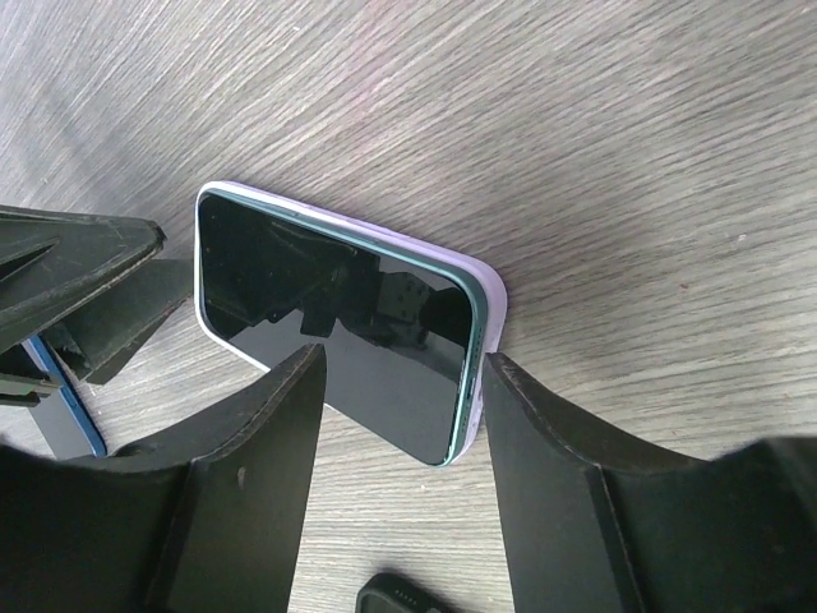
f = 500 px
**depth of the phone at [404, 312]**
That's 16.6 cm.

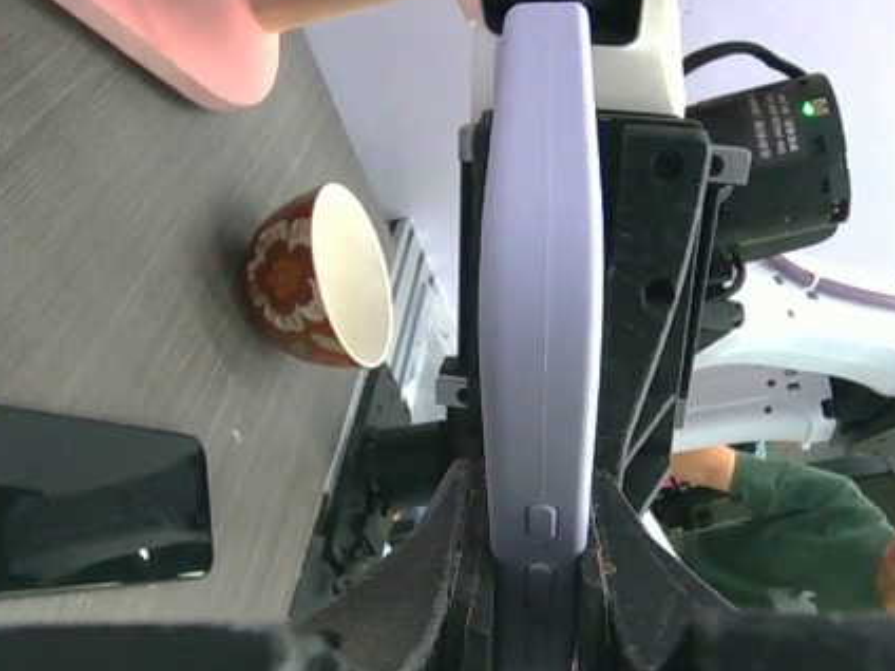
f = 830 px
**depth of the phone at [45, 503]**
That's 31.9 cm.

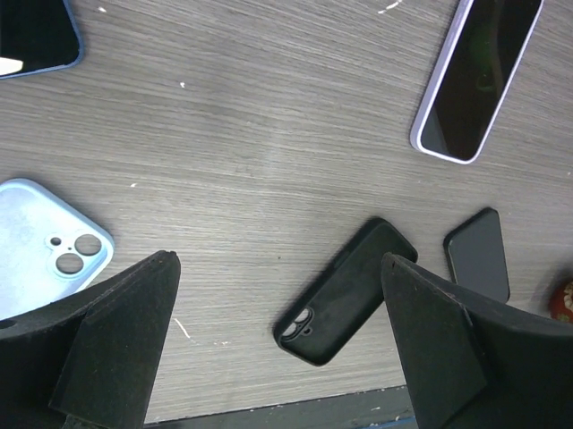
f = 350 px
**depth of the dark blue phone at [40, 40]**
That's 18.2 cm.

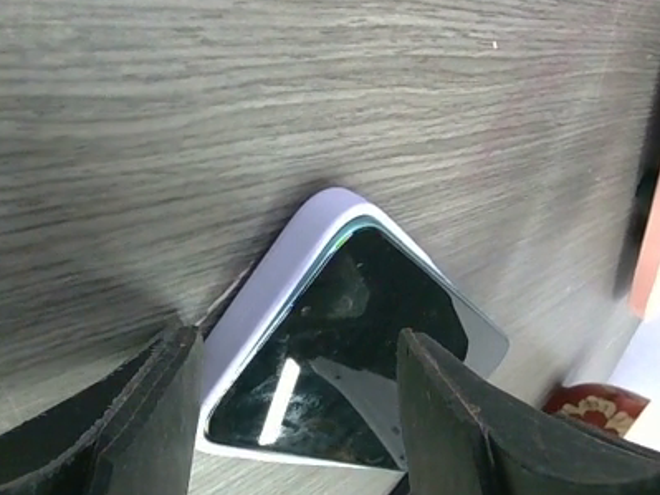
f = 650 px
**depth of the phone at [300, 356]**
That's 16.9 cm.

